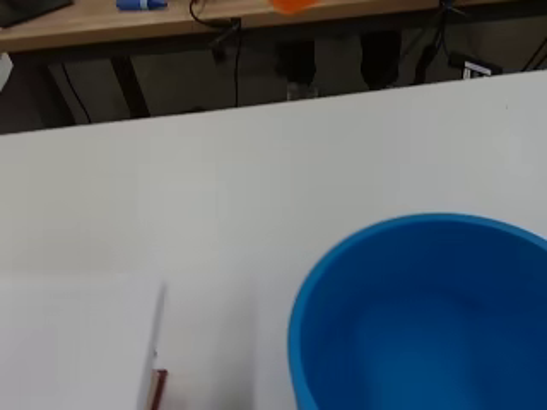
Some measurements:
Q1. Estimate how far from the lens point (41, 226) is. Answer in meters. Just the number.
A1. 0.490

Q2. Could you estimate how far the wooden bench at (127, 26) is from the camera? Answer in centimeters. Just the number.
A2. 105.2

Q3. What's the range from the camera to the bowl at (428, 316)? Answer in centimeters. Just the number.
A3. 34.3

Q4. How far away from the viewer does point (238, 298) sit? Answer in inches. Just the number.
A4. 16.1

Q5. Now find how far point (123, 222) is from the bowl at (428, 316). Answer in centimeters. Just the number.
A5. 28.3

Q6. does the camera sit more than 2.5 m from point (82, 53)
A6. Nope

